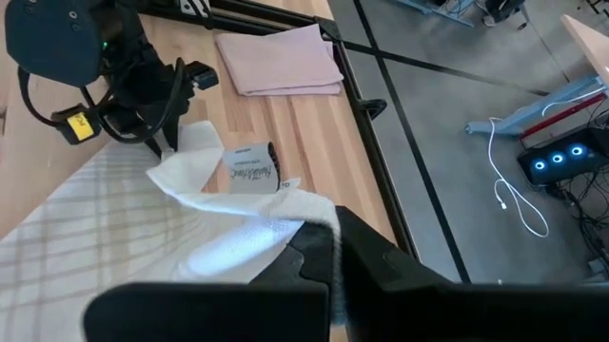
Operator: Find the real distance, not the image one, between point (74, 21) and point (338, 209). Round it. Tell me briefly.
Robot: It comes to 25 centimetres.
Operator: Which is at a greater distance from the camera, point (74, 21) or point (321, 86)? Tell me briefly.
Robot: Point (321, 86), I'd say.
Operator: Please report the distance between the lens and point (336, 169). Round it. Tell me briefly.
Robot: 56 centimetres.
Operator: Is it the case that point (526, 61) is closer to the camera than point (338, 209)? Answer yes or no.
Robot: no
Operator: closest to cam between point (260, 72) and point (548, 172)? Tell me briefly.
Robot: Point (260, 72) is in front.
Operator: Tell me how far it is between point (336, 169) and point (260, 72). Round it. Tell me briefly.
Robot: Estimated: 23 centimetres.
